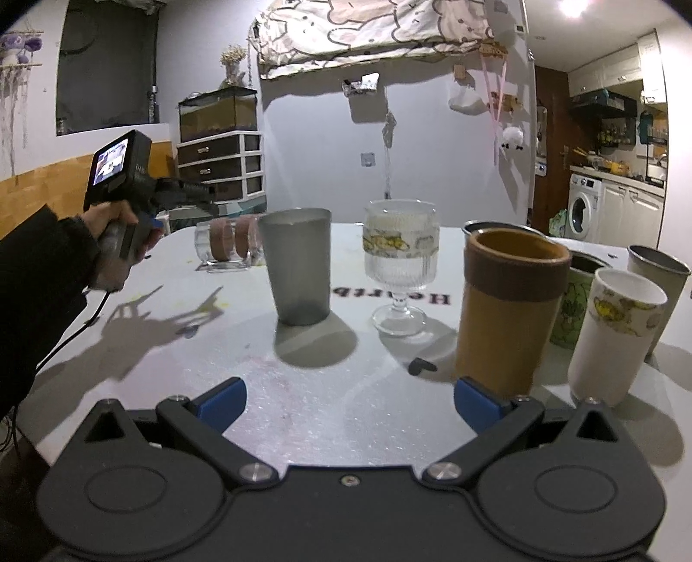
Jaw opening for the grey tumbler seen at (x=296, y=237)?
0.063 metres
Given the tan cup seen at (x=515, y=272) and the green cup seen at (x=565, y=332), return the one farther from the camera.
the green cup
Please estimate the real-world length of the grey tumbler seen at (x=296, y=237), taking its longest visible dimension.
0.124 metres
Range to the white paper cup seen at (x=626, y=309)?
0.149 metres
